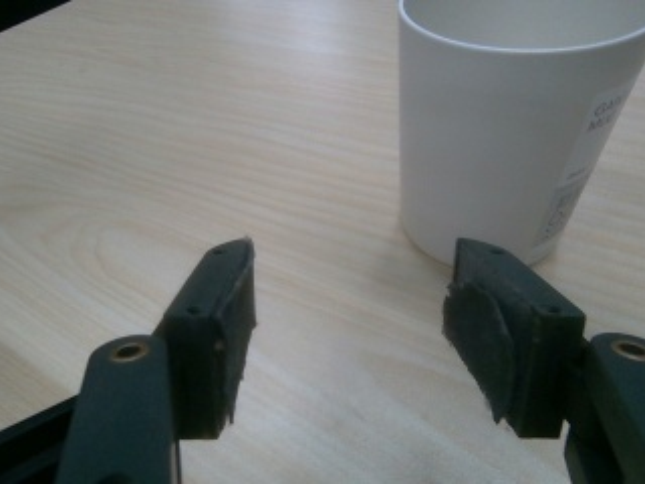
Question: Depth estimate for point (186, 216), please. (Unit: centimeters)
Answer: 23.0 cm.

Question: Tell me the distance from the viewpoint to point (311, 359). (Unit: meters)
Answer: 0.167 m.

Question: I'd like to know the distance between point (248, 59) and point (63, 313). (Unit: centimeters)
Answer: 24.1 cm.

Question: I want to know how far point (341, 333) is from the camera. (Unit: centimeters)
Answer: 17.3 cm.

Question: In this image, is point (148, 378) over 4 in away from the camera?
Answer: No.

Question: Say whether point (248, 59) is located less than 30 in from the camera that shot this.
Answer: Yes.

